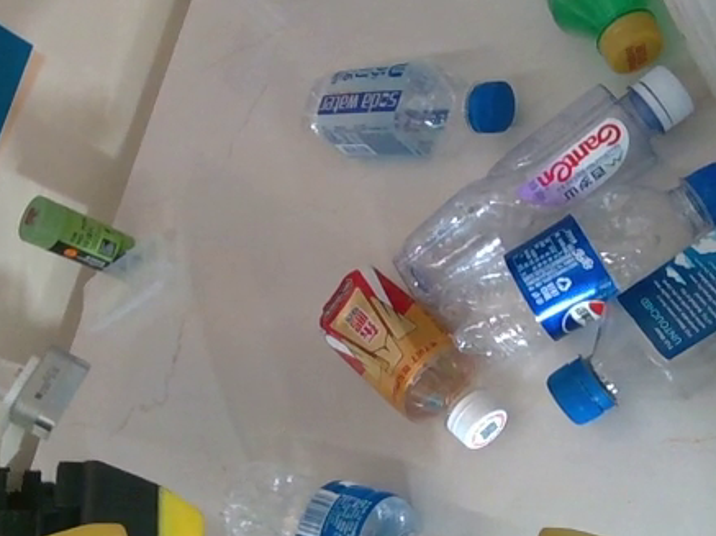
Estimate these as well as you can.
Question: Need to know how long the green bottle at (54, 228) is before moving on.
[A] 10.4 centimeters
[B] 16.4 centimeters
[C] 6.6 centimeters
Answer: A

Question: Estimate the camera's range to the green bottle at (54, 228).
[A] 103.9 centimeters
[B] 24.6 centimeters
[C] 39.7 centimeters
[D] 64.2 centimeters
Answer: D

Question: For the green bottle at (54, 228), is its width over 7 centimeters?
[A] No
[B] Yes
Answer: A

